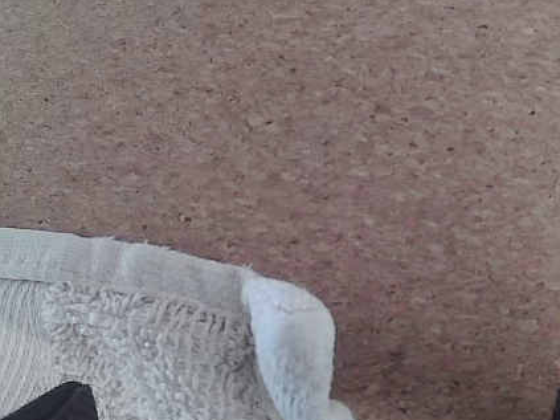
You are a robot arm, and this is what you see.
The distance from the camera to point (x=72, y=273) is 12.7 centimetres.
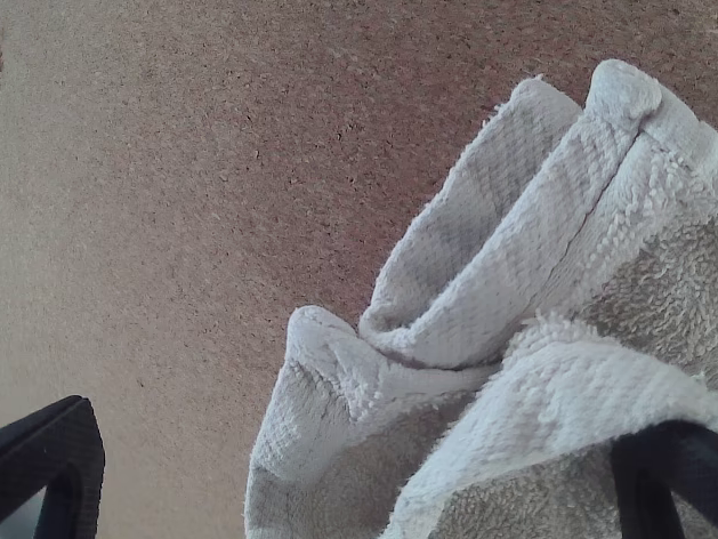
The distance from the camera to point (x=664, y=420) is 7.9 centimetres.
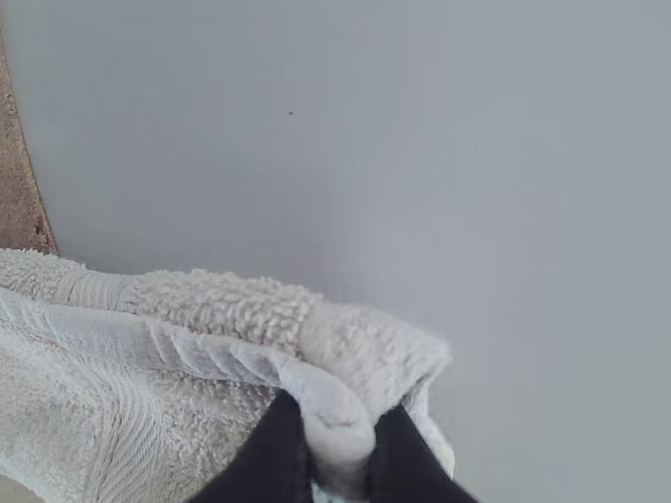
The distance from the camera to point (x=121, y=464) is 12.6 centimetres.
